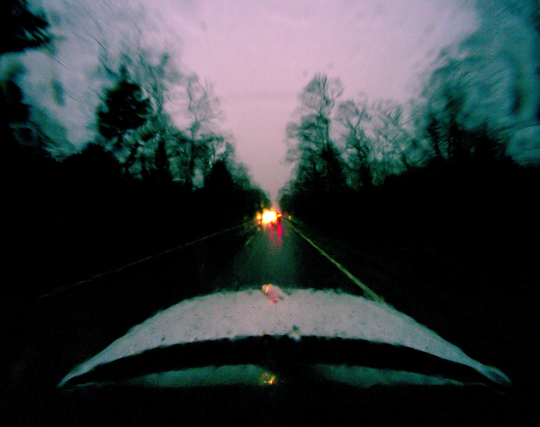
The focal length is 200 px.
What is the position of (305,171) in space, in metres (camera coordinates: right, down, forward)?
(7.03, -8.85, 44.46)

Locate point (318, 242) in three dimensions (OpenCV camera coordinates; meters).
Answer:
(2.35, 1.56, 10.68)

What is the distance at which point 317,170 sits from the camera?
4293 centimetres

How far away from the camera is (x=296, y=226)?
898 inches

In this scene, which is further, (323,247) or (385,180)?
(385,180)

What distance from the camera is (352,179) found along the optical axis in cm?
2285

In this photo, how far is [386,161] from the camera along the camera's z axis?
16.8m

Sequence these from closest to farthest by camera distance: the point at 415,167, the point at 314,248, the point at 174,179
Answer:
the point at 314,248 → the point at 415,167 → the point at 174,179

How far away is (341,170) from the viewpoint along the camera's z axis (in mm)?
26552

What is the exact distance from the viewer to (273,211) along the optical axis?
2989cm

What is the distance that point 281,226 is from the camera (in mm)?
30045

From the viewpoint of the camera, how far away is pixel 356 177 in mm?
25046

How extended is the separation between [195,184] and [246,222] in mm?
12103

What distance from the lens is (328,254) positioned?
24.0 ft

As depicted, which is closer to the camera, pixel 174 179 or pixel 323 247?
pixel 323 247

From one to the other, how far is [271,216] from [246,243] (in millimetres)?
19885

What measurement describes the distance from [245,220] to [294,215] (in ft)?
29.8

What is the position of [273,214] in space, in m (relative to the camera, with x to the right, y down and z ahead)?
(-0.02, 0.34, 30.10)

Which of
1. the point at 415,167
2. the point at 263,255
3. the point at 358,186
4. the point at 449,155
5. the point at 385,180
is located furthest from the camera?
the point at 358,186

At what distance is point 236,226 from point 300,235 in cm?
1224

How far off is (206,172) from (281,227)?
13473 millimetres

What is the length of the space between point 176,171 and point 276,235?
16.7m

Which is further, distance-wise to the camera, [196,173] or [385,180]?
[196,173]
